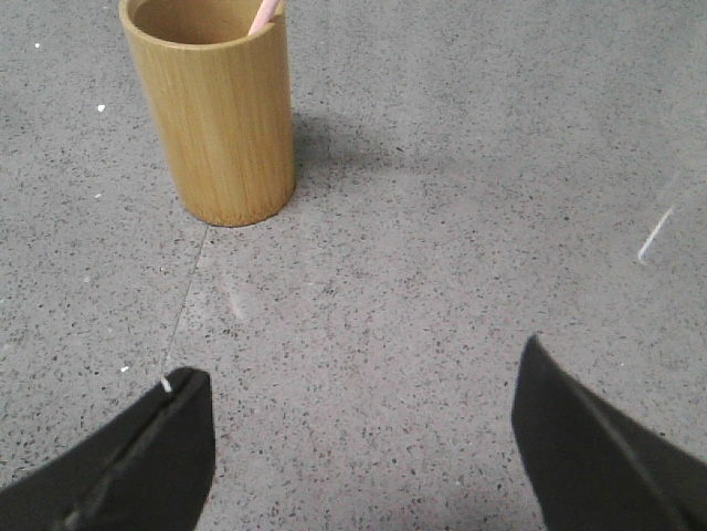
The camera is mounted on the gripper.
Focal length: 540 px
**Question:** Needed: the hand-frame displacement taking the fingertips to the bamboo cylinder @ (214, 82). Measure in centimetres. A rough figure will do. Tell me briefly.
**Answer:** Head 7 centimetres to the left, 5 centimetres up and 18 centimetres forward.

